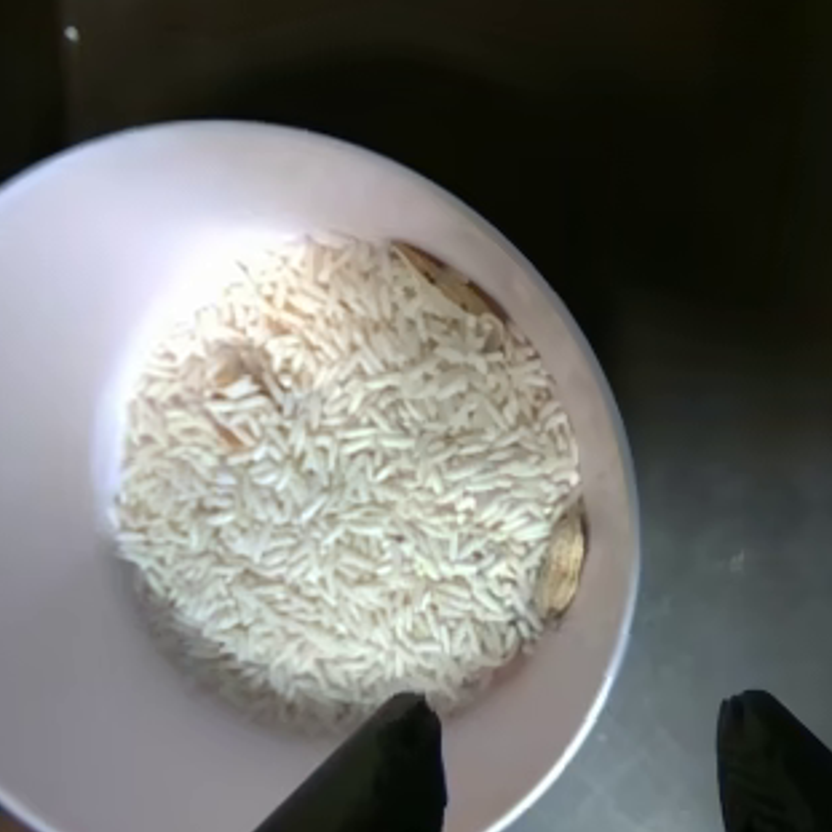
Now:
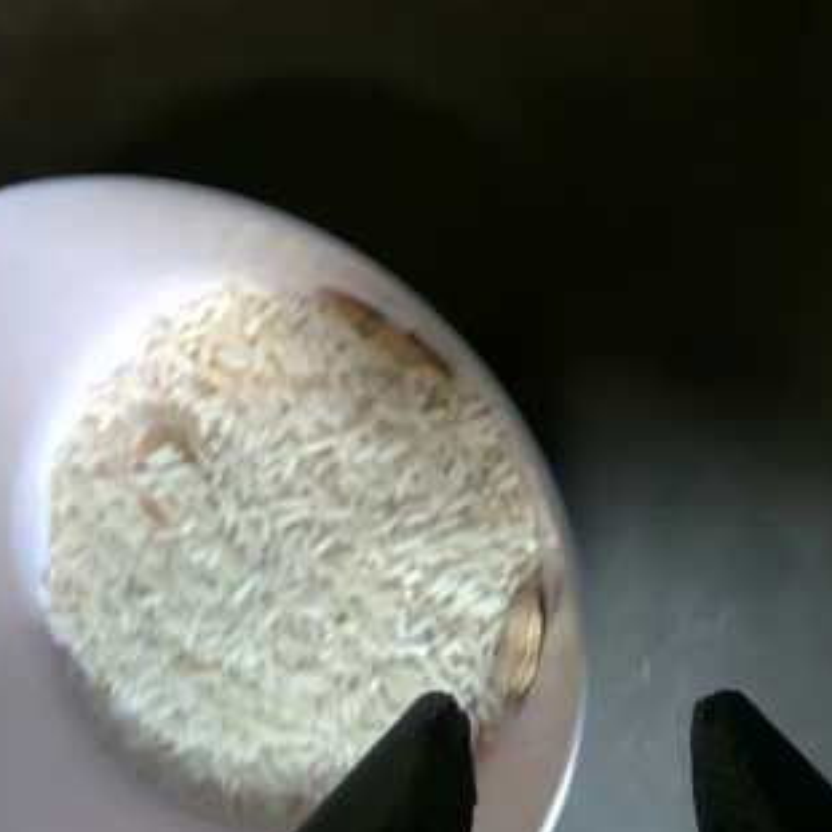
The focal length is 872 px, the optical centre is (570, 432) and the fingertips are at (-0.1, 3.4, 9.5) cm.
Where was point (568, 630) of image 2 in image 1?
[607, 553]
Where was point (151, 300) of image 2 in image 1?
[233, 244]
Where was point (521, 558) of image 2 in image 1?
[565, 488]
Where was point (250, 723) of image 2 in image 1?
[308, 634]
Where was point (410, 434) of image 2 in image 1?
[468, 375]
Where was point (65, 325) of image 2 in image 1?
[154, 264]
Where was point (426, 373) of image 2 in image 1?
[485, 319]
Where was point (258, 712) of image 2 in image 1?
[316, 625]
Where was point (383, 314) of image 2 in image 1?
[448, 263]
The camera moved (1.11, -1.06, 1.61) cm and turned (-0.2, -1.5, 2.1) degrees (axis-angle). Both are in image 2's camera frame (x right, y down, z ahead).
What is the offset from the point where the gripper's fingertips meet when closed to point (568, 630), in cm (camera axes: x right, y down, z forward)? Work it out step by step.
In image 1: (607, 553)
Lens distortion: small
Without the rotation = (607, 553) rotated by (0.2, 1.5, -2.1) degrees = (634, 548)
Shift in y = 548 - 630 = -82 px
Pixels from centre = 548 - 432 = 116 px
Depth = (focal length × move down - pixels from centre × move ahead) / shift = (872 × (-1.06) - 116 × 1.61) / (-82) = (-924.32 - 186.76) / (-82) = -1111.08 / (-82) = 13.5 cm
Right of the camera = (x - centre x) × depth / focal length = (568 - 570) × 13.5 / 872 = 0.0 cm
Down from the camera = (y - centre y) × depth / focal length = (630 - 432) × 13.5 / 872 = 3.1 cm
Offset = (right, down, depth) - fingertips = (0.0, 3.1, 13.5) - (-0.1, 3.4, 9.5) = (0.1, -0.3, 4.0) cm
Between the fingers? no
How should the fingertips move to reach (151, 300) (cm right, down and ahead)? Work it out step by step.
In image 1: (233, 244)
Lens distortion: small
Without the rotation = (233, 244) rotated by (0.2, 1.5, -2.1) degrees = (252, 255)
Shift in x = 252 - 151 = 101 px
Pixels from centre = 252 - 570 = -318 px
Depth = (focal length × move right - pixels from centre × move ahead) / shift = (872 × 1.11 - (-318) × 1.61) / 101 = (967.92 - (-511.98)) / 101 = 1479.9 / 101 = 14.7 cm
Right of the camera = (x - centre x) × depth / focal length = (151 - 570) × 14.7 / 872 = -7.1 cm
Down from the camera = (y - centre y) × depth / focal length = (300 - 432) × 14.7 / 872 = -2.2 cm
Offset = (right, down, depth) - fingertips = (-7.1, -2.2, 14.7) - (-0.1, 3.4, 9.5) = (-7.0, -5.6, 5.2) cm
Between the fingers? no
